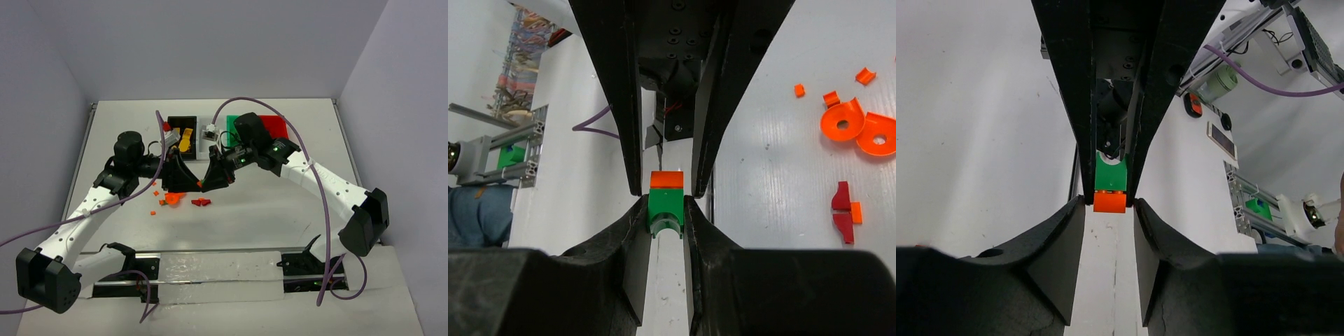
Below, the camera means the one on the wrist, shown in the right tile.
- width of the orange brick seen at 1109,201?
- 1.0 cm
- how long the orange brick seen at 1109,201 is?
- 1.6 cm
